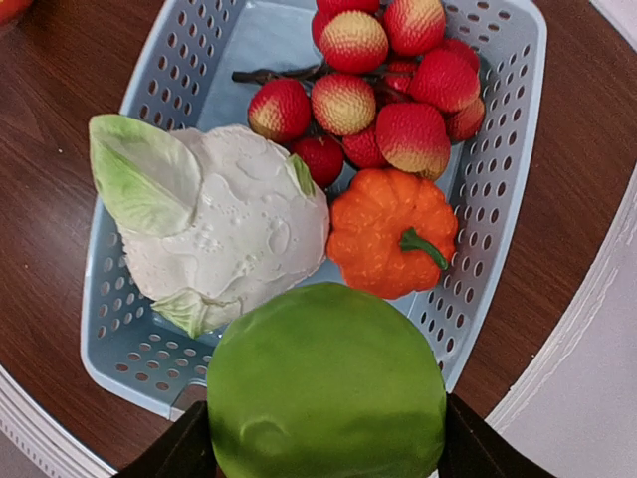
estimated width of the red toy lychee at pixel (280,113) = 3 cm
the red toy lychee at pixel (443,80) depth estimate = 16 cm
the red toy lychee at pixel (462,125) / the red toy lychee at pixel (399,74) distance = 5 cm
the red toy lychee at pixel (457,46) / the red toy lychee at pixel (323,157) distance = 12 cm
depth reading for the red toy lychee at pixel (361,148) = 19 cm
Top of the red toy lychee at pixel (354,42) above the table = 8 cm
